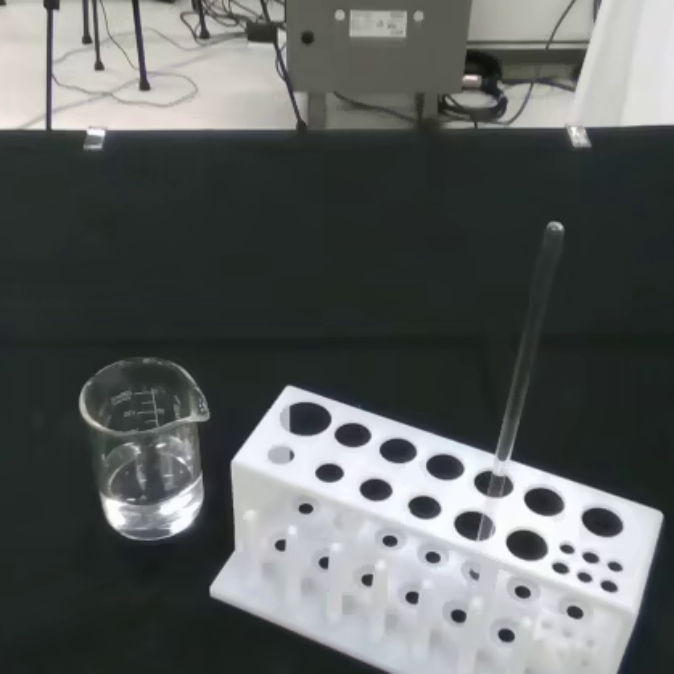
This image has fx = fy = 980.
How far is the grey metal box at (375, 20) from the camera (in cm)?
234.7
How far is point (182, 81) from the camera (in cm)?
274.5
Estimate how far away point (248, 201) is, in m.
0.925
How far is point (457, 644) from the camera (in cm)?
55.1
